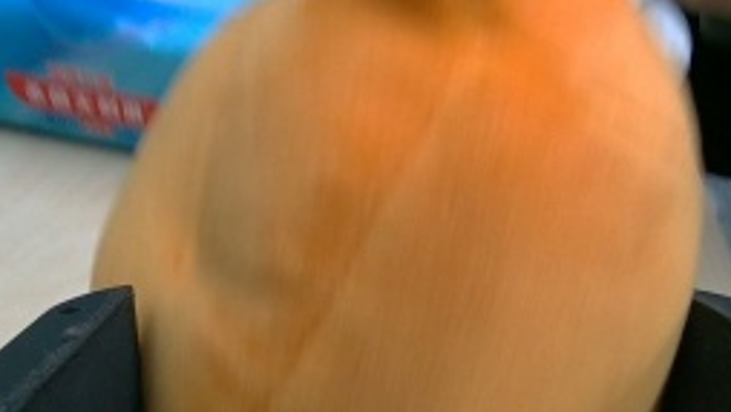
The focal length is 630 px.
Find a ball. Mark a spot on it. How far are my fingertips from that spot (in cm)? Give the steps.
Where the fingertips would meet: at (398, 318), depth ≈ 11.4 cm
Ball: at (412, 289), depth ≈ 7.1 cm
Ahead = object depth - fingertip depth = 7.1 - 11.4 = -4.3 cm
Right of the fingertips ≈ -0.2 cm
Down from the fingertips ≈ -0.6 cm
Total distance = sqrt(ahead^2 + right^2 + down^2) = sqrt((-4.3)^2 + (-0.2)^2 + (-0.6)^2) = 4.3 cm
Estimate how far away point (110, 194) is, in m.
0.240
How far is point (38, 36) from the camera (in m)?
0.227
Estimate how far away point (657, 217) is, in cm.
7.8
